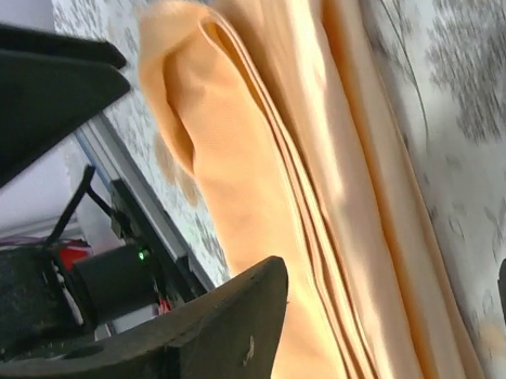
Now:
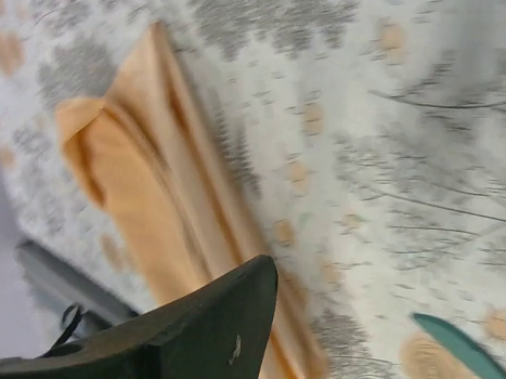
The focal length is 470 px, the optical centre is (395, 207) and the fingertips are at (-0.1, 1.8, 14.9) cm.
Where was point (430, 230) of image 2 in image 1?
out of view
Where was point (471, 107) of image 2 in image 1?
out of view
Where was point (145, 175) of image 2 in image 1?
[254, 130]
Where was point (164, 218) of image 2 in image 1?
[273, 196]
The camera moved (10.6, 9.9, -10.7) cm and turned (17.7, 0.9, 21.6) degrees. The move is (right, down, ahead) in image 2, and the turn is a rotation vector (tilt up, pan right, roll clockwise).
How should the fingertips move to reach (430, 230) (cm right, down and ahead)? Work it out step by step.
In image 1: out of view, so can't triangulate
Depth by eye ≈ 21.5 cm
Right of the camera = (x - centre x) × depth / focal length = (430 - 395) × 21.5 / 470 = 1.6 cm
Down from the camera = (y - centre y) × depth / focal length = (230 - 207) × 21.5 / 470 = 1.1 cm
From the fingertips = (right, down, depth) - fingertips = (1.6, 1.1, 21.5) - (-0.1, 1.8, 14.9) = (1.7, -0.7, 6.6) cm
Between the fingers? no
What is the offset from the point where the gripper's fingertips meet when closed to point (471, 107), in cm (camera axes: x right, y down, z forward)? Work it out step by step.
In image 1: out of view, so can't triangulate
Depth by eye ≈ 18.4 cm
Right of the camera = (x - centre x) × depth / focal length = (471 - 395) × 18.4 / 470 = 3.0 cm
Down from the camera = (y - centre y) × depth / focal length = (107 - 207) × 18.4 / 470 = -3.9 cm
From the fingertips = (right, down, depth) - fingertips = (3.0, -3.9, 18.4) - (-0.1, 1.8, 14.9) = (3.1, -5.7, 3.5) cm
Between the fingers? no
